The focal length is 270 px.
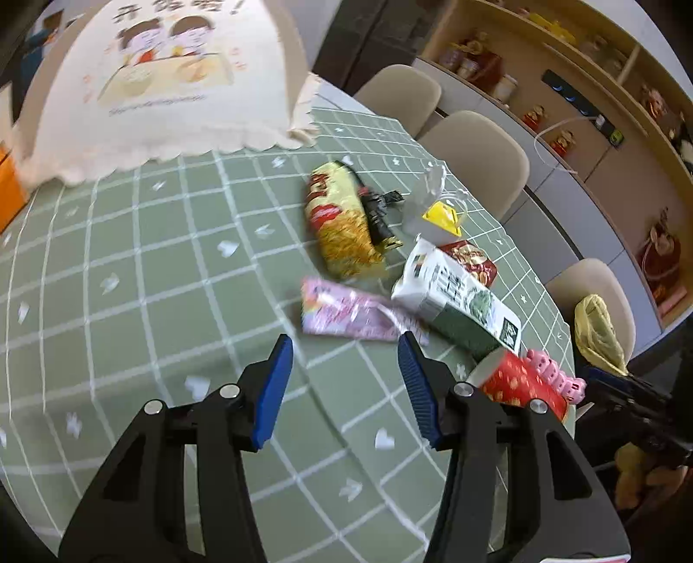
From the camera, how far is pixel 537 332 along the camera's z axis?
11.51 inches

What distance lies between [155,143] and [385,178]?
29.8 cm

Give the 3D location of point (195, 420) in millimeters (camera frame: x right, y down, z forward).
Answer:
(-45, 44, 63)

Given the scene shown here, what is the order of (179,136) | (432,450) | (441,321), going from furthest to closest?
(179,136) → (441,321) → (432,450)

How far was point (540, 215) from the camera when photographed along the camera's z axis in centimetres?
80.6

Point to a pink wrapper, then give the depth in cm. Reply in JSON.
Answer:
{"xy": [347, 314], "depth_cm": 18.6}

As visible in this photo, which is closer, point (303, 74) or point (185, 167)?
point (185, 167)

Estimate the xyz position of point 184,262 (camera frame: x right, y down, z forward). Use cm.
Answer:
(-11.7, -1.1, 17.0)

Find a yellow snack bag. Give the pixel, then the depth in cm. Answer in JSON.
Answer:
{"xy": [342, 225], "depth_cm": 21.2}

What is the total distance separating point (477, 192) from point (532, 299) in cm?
62.0

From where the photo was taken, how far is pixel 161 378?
123 millimetres

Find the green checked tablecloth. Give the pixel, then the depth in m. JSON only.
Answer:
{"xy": [152, 303], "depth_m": 0.144}

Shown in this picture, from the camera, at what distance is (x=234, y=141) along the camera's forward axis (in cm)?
26.6

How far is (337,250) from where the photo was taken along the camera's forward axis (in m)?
0.206

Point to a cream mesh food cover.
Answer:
(165, 87)

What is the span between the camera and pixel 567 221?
2.381 feet

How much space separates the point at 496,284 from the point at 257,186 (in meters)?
0.309

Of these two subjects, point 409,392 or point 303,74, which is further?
point 303,74

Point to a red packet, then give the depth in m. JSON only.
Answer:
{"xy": [472, 260], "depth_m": 0.272}

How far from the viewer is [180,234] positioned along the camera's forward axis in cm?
18.1

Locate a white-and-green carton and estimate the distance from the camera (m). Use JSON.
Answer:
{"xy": [455, 299], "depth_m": 0.213}

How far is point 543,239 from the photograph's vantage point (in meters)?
0.823

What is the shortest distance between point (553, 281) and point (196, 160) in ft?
2.159
